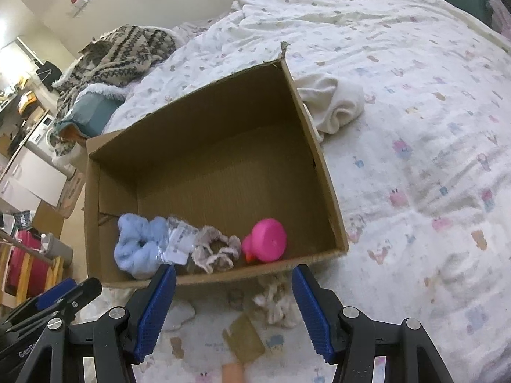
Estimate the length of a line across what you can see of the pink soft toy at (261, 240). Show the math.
Physical size: about 4.7 cm
Edge pixels: (242, 241), (286, 240)
Size in the image = sqrt((286 - 242)^2 + (241 - 240)^2) = 44 px
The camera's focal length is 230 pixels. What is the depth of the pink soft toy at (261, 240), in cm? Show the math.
Distance from the camera = focal length * physical size / size in the image = 230 * 4.7 / 44 = 24.6 cm
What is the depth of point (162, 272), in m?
0.106
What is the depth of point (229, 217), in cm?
28.1
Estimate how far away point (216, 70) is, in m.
0.596
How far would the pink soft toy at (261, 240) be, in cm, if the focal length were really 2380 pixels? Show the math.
Distance from the camera = focal length * physical size / size in the image = 2380 * 4.7 / 44 = 254.2 cm
